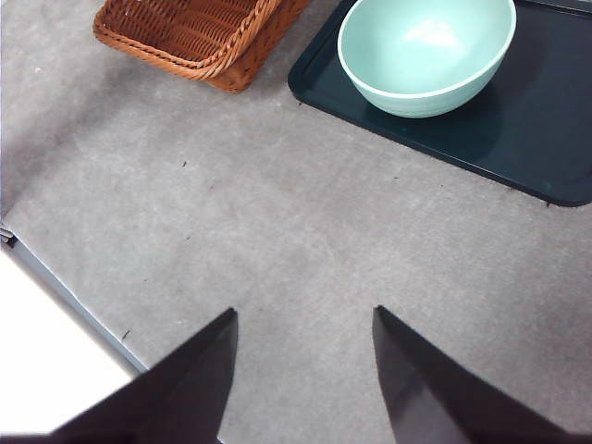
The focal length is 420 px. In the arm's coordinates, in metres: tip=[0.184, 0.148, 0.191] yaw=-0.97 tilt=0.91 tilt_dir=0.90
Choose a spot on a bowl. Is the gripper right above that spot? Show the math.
Bowl: at (425, 55)
Where the gripper would land: (396, 385)
Gap right in the picture ≈ 0.051 m
Gap up in the picture ≈ 0.251 m
Picture right, in the arm's axes = (cos(yaw), sin(yaw)) = (cos(-0.97), sin(-0.97)) = (0.565, -0.825)
Picture up, in the arm's axes = (-sin(yaw), cos(yaw)) = (0.825, 0.565)
Move = gap right * picture right + gap up * picture up = 0.051 * (0.565, -0.825) + 0.251 * (0.825, 0.565) = (0.236, 0.100) m
Target = tip + move = (0.184, 0.148) + (0.236, 0.100) = (0.420, 0.248) m
Distance to move = sqrt(0.236^2 + 0.100^2) = 0.256 m
Lined up (within 0.02 m)? 0.256 >= 0.02, so no
